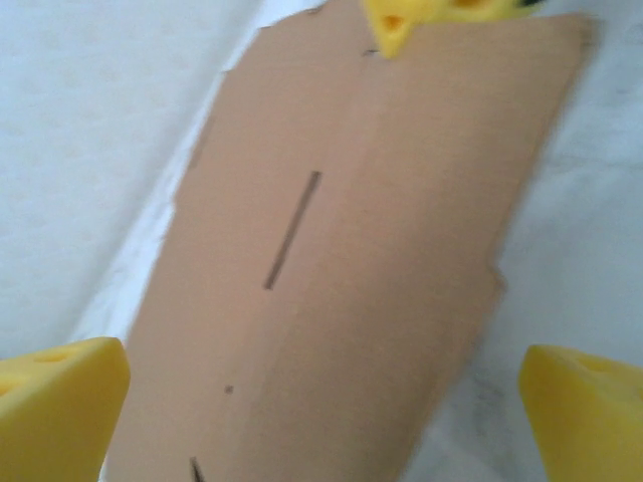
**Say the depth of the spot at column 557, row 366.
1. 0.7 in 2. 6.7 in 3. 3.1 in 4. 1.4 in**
3

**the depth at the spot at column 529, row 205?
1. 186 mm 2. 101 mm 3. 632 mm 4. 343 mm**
1

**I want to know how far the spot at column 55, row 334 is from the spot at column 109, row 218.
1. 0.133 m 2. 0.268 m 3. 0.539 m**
2

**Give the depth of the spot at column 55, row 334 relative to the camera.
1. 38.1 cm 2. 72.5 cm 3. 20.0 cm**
2

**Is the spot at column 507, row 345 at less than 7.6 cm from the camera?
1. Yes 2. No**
2

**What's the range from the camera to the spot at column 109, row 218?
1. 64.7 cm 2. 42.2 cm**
1

